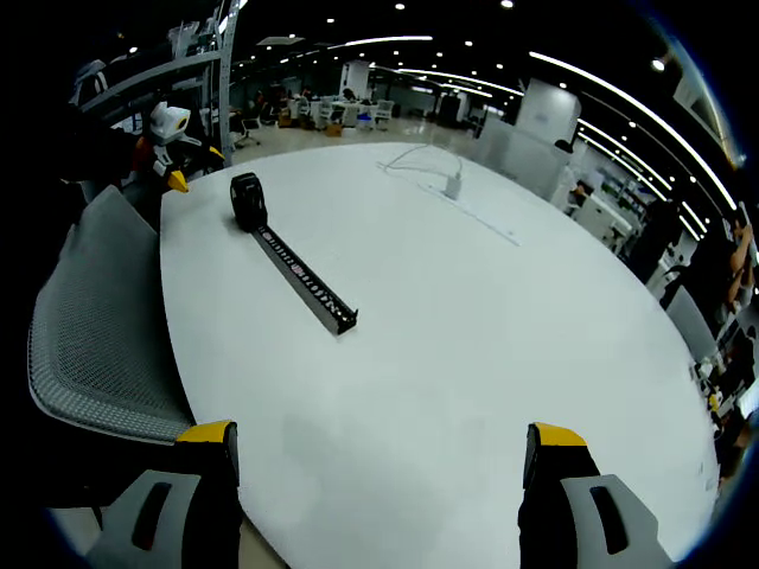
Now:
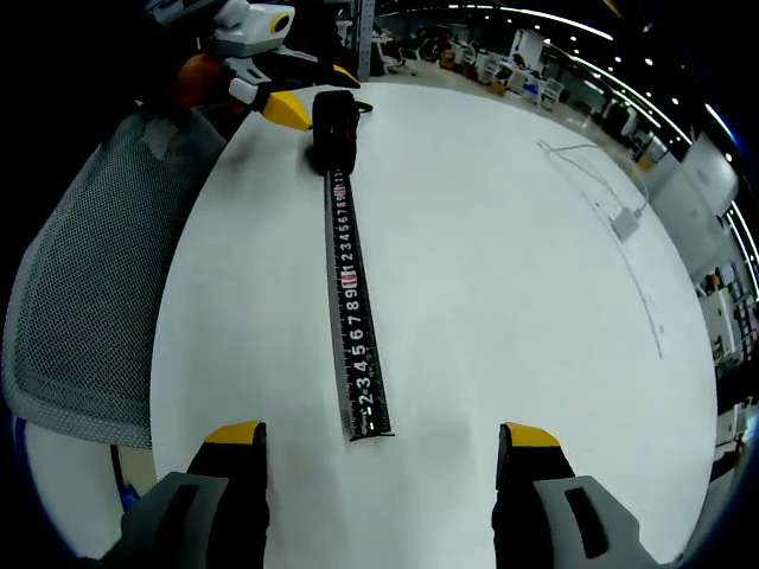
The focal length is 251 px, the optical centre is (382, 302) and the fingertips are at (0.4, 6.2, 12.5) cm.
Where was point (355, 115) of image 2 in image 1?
[260, 191]
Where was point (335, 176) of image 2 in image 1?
[258, 230]
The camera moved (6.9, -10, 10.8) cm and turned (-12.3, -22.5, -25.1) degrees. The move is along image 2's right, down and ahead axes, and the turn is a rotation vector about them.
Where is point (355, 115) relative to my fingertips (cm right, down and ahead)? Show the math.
Match in image 1: (260, 191)
Lens distortion: too large to triangulate
Depth by eye ≈ 20.6 cm
Right of the camera ≈ -2.9 cm
Down from the camera ≈ -19.4 cm
From the fingertips = (right, down, depth) - fingertips = (-2.9, -19.4, 20.6) - (0.4, 6.2, 12.5) = (-3.3, -25.6, 8.1) cm
Is that point where the fingertips would close? no
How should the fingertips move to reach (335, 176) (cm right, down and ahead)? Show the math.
Match in image 1: (258, 230)
Lens distortion: too large to triangulate
Depth by eye ≈ 22.2 cm
Right of the camera ≈ -4.7 cm
Down from the camera ≈ -12.5 cm
From the fingertips = (right, down, depth) - fingertips = (-4.7, -12.5, 22.2) - (0.4, 6.2, 12.5) = (-5.1, -18.7, 9.7) cm
Is that point where the fingertips would close? no
